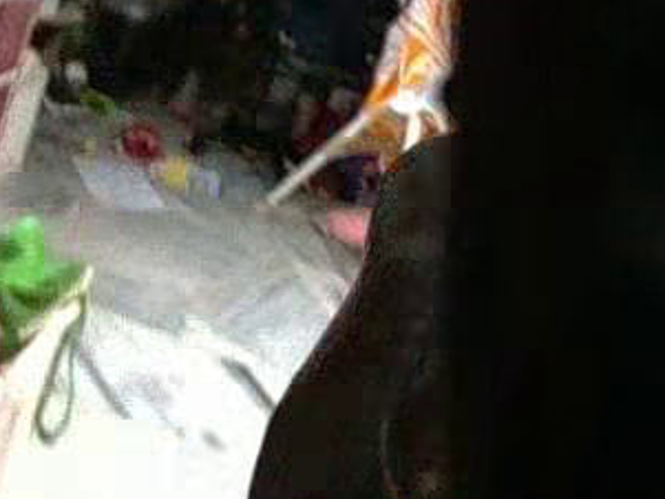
Looking at this photo, what's the depth of the spot at [471, 327]? Reply in plain English. Roughly 6.2 cm from the viewpoint.
Could you estimate how far the spot at [577, 310] is from the camera? Reply in plain English. Looks like 5.9 cm.
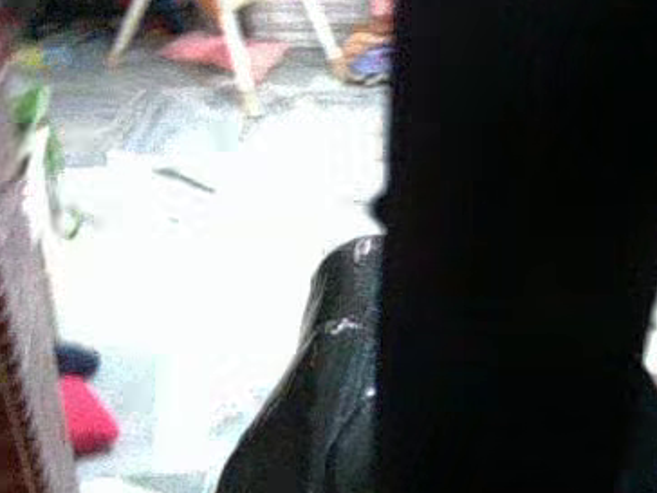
Looking at this photo, what's the depth of the spot at [533, 176]? Reply in plain English. Roughly 5.6 cm from the viewpoint.
Could you estimate how far the spot at [437, 82] is from the camera? Reply in plain English. Looks like 5.8 cm.
